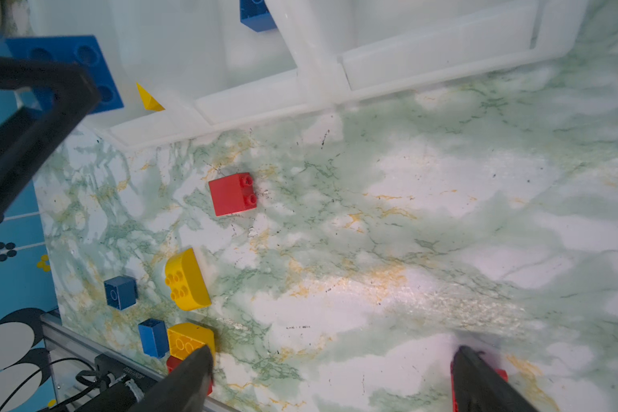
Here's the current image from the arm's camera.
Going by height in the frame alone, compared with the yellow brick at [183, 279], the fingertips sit lower.
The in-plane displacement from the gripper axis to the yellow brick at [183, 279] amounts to 0.150 m left and 0.104 m down.
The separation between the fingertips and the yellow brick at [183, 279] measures 0.246 m.
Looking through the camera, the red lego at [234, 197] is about 0.242 m away.
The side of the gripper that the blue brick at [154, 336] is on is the left.
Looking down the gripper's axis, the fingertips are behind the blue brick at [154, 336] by 0.174 m.
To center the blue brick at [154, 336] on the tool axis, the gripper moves 0.214 m left and 0.196 m down.
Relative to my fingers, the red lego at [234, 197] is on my left.
